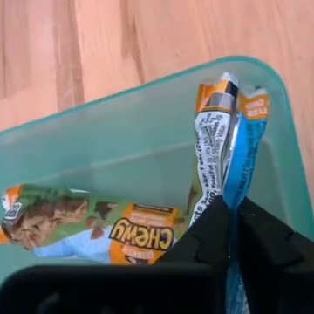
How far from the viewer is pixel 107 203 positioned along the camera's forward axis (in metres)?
0.173

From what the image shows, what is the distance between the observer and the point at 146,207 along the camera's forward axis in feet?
0.538

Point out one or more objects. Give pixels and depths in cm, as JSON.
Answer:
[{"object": "green tray", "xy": [98, 131], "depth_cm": 20.2}]

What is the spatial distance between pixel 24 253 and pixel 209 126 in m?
0.174

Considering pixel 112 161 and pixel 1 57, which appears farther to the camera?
pixel 1 57

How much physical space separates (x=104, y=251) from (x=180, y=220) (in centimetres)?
4.4

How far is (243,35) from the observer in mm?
167

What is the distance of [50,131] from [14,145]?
3.6cm

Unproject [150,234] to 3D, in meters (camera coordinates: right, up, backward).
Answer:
(-0.003, -0.041, -0.152)

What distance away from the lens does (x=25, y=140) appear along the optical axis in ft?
0.760

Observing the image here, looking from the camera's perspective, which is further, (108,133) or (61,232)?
(108,133)

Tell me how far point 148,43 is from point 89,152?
3.34 inches

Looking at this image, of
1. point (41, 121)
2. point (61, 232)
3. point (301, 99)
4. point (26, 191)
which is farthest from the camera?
point (41, 121)

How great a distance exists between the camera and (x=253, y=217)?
8.1cm

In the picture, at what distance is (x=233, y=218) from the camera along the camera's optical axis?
0.308ft

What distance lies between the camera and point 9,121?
0.799 ft

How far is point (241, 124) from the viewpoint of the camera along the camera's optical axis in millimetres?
99

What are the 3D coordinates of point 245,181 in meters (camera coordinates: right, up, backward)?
(0.032, -0.009, -0.097)
